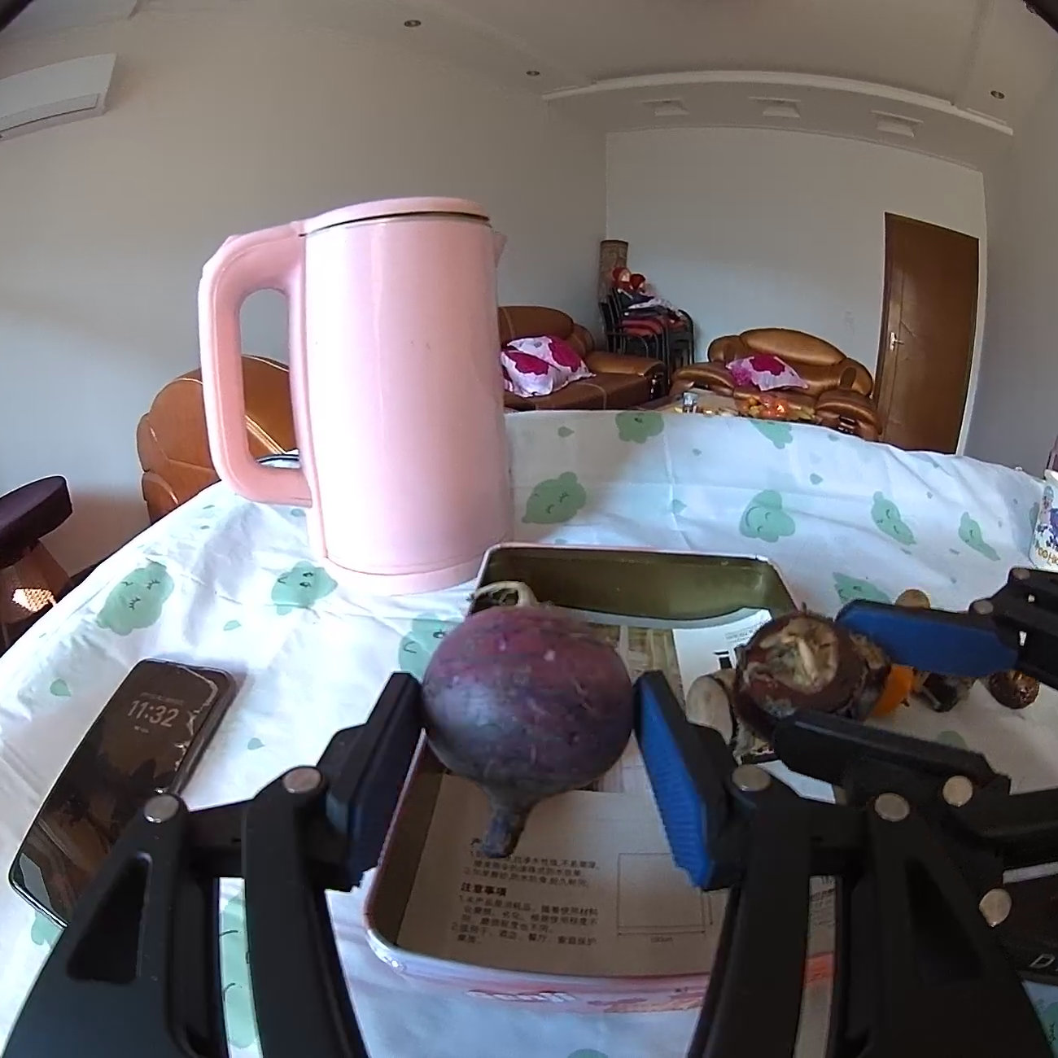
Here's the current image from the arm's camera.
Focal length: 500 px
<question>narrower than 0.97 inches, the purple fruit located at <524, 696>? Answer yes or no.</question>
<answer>No.</answer>
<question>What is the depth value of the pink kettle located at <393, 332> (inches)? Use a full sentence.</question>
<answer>The estimated depth of the pink kettle located at <393, 332> from the camera is 9.2 inches.</answer>
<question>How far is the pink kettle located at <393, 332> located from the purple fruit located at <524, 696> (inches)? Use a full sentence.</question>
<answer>The vector from the pink kettle located at <393, 332> to the purple fruit located at <524, 696> has a length of 8.3 inches.</answer>
